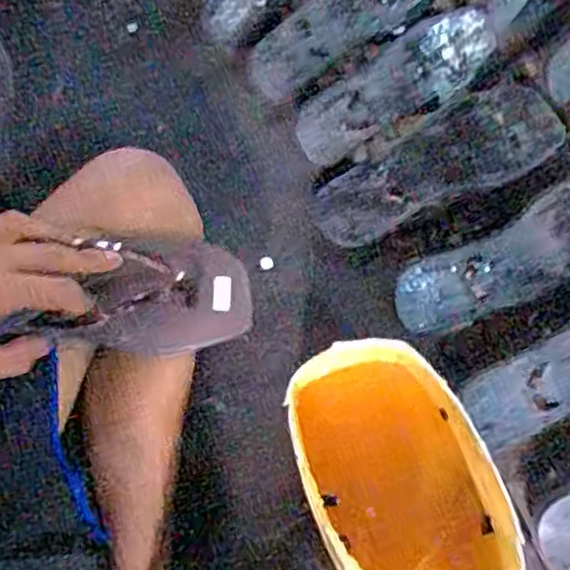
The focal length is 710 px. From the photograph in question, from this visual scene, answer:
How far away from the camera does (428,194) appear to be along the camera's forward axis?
65.4cm

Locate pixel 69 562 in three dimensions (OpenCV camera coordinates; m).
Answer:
(-0.140, 0.180, 0.460)

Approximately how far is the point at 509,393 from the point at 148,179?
0.34 meters

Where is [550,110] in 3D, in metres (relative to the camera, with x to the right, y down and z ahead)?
(0.256, -0.168, 0.683)

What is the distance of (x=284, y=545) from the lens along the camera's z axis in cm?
54.8

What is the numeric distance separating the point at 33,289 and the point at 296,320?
0.811 ft

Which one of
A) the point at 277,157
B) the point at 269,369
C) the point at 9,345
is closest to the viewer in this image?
the point at 9,345

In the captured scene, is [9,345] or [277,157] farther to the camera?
[277,157]

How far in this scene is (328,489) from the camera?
520 millimetres

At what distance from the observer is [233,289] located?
530 millimetres

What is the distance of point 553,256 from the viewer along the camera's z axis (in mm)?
620

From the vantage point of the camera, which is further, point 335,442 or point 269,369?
point 269,369

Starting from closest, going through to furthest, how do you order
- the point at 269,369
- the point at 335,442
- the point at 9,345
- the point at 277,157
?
the point at 9,345, the point at 335,442, the point at 269,369, the point at 277,157

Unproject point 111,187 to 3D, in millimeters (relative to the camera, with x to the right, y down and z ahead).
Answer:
(-138, -78, 560)

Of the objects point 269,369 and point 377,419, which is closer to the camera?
point 377,419

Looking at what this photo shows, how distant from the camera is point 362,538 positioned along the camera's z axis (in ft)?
1.68

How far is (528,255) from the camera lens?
614 mm

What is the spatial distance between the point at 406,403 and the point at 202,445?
160 mm

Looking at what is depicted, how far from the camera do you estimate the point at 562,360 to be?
0.57 meters

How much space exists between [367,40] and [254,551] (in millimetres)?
496

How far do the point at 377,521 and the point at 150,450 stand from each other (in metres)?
0.18

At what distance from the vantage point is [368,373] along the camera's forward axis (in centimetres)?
52.6

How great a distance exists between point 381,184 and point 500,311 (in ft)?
0.52
